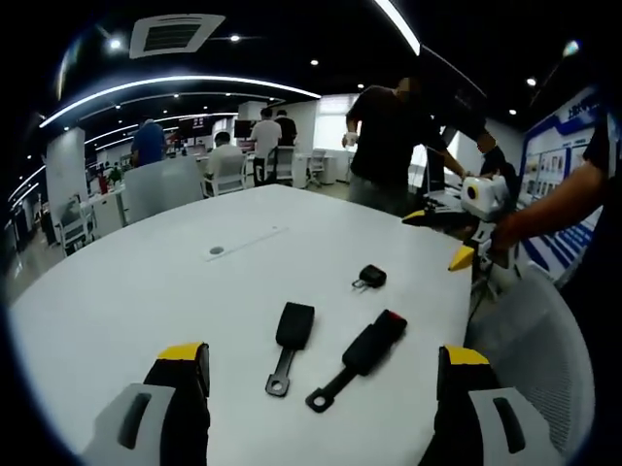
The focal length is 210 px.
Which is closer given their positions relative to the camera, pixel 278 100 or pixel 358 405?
pixel 358 405

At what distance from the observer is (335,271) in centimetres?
46.6

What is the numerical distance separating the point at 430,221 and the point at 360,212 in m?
0.540

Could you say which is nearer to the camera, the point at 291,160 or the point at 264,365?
the point at 264,365

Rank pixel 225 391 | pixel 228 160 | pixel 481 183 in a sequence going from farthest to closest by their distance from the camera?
pixel 228 160, pixel 481 183, pixel 225 391

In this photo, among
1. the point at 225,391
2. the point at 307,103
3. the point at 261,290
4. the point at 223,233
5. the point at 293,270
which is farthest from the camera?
the point at 307,103

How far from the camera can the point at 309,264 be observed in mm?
483

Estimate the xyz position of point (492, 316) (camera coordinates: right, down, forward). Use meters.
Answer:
(0.328, 0.130, 0.276)

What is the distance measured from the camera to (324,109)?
438.3 cm

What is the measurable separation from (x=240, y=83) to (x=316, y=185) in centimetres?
333.9

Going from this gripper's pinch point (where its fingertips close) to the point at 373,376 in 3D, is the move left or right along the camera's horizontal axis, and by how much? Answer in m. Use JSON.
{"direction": "right", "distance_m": 0.071}

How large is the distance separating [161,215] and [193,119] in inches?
110.62

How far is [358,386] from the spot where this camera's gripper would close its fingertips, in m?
0.177

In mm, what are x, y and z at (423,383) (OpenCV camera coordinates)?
(149, 197, 225)

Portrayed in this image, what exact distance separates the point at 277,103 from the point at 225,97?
1.590 meters

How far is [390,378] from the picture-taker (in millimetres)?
240

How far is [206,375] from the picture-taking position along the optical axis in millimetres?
76

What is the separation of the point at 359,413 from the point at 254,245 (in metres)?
0.472

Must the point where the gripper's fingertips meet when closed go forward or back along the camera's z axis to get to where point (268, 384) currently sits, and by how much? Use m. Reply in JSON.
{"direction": "forward", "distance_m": 0.103}

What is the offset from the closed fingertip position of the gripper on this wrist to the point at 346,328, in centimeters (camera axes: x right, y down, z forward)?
(3.9, 7.4, 20.7)

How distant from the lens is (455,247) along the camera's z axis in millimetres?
628

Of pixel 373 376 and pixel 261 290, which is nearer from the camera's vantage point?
pixel 373 376

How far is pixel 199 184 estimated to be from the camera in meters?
0.972

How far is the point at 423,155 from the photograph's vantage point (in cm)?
339.3

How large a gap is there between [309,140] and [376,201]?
467.9 centimetres

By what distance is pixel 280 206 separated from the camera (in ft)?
2.799

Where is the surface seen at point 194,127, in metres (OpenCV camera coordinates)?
(-2.020, -1.947, 2.413)
